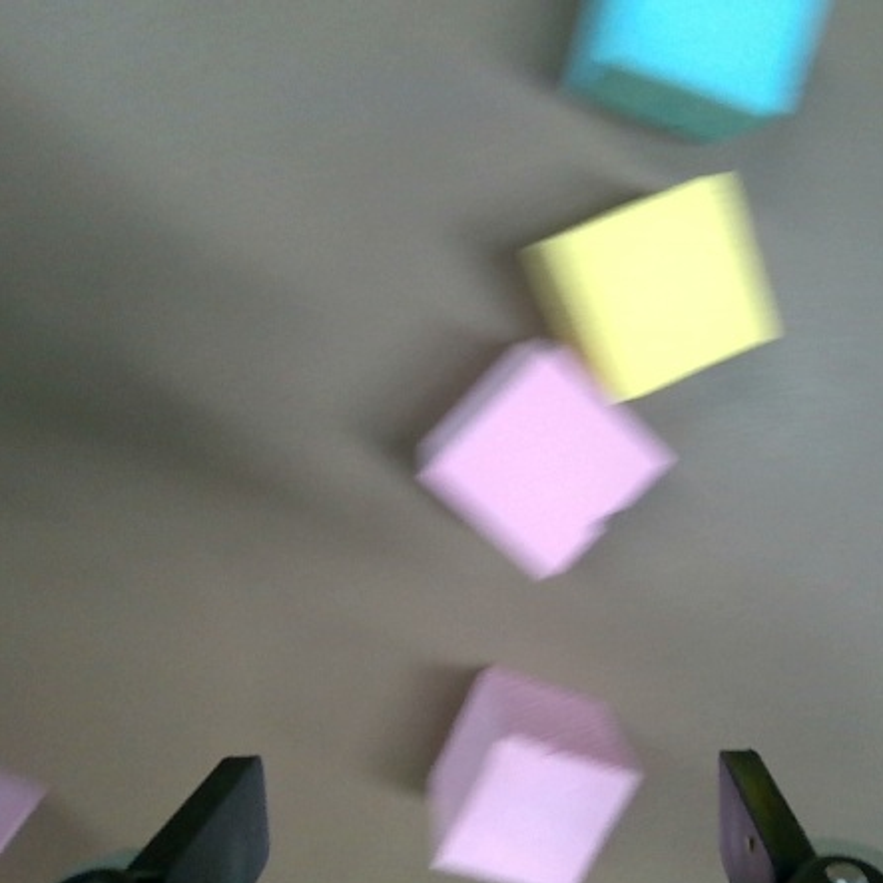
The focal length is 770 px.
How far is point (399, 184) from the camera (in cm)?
29.2
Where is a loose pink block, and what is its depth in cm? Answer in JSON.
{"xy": [531, 798], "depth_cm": 30.2}
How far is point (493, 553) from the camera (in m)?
0.335
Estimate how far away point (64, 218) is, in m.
0.276
